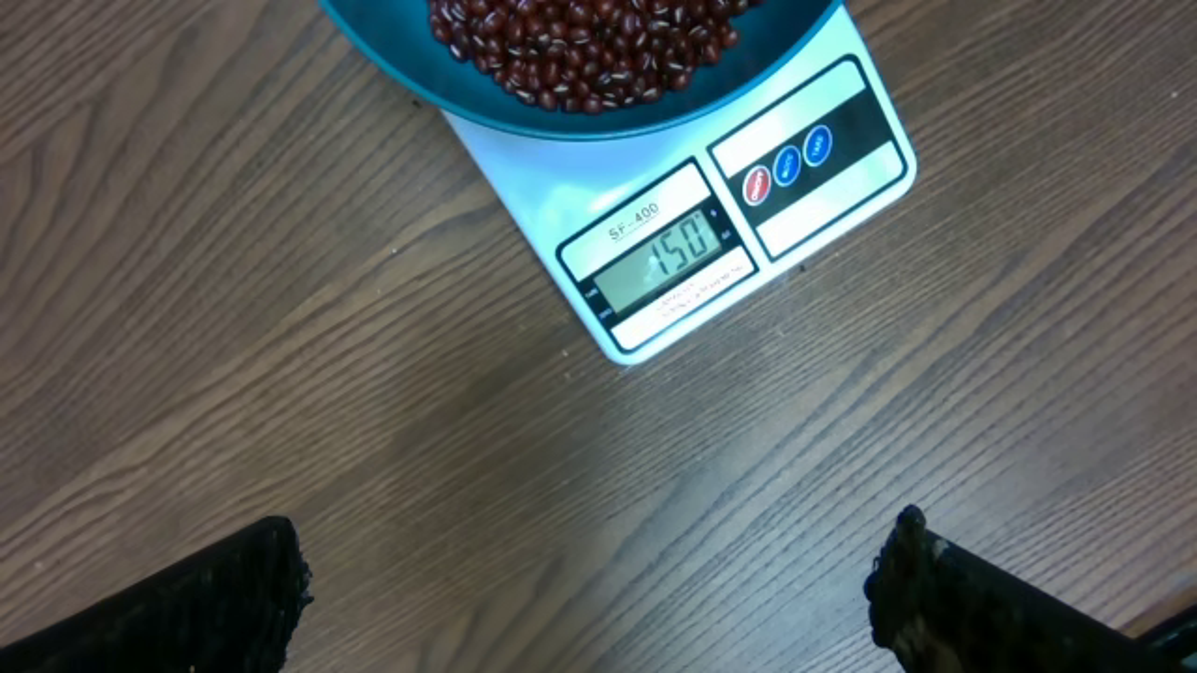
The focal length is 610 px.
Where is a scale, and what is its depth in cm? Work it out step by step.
Position in the image: (670, 215)
Edges: (533, 246), (859, 37)
Size in the image = sqrt((859 - 533)^2 + (246 - 37)^2) = 387 px
Physical size ≈ 15.2 cm
Distance = focal length * physical size / size in the image = 610 * 15.2 / 387 = 24.0 cm
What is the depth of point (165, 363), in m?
0.276
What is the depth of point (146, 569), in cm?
29.2
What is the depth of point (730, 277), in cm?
25.8
